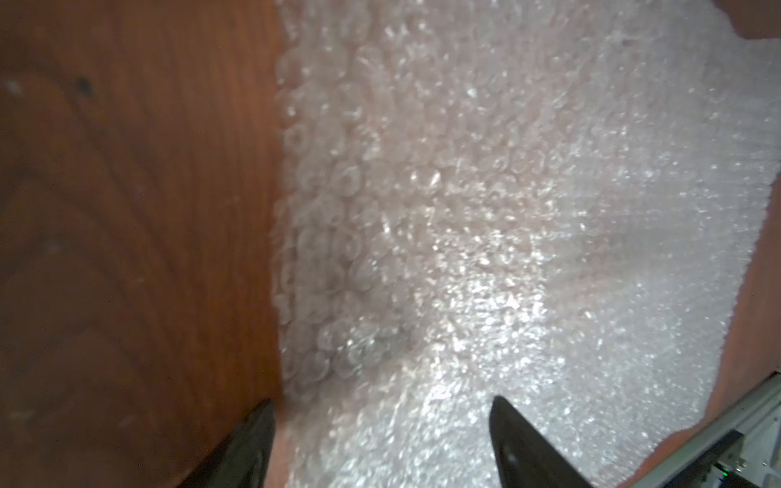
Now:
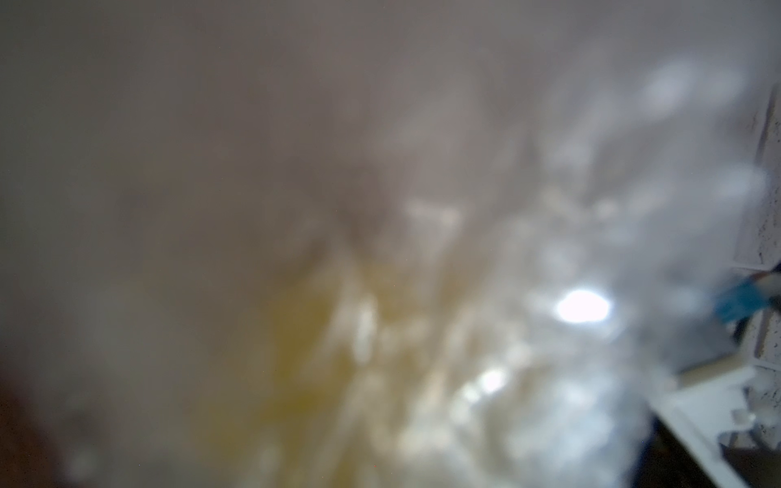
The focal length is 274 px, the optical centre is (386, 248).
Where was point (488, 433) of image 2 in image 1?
moved
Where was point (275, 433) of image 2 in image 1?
moved
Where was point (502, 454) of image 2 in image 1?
moved
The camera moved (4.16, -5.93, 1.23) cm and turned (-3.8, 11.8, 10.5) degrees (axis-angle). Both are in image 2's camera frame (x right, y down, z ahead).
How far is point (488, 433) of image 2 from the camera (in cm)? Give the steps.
Match in image 1: it moved, so can't triangulate
Depth by eye ≈ 7.8 cm
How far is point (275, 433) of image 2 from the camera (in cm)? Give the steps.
Match in image 1: it moved, so can't triangulate
Depth by eye ≈ 7.7 cm
